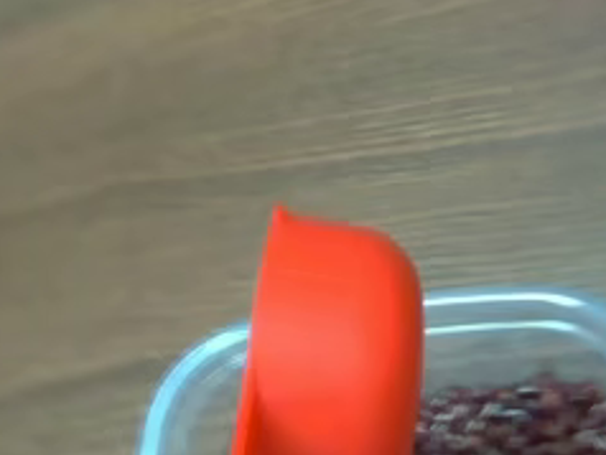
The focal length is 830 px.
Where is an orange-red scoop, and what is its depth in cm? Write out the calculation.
Location: (332, 357)
Edge pixels: (246, 370), (419, 397)
Size in the image = sqrt((419 - 246)^2 + (397 - 370)^2) = 175 px
Physical size: about 3.0 cm
Depth = focal length * physical size / size in the image = 830 * 3.0 / 175 = 14.2 cm
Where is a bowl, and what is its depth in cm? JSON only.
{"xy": [502, 331], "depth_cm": 24.7}
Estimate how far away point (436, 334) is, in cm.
25.3
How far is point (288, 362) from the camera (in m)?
0.134
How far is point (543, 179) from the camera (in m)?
0.334
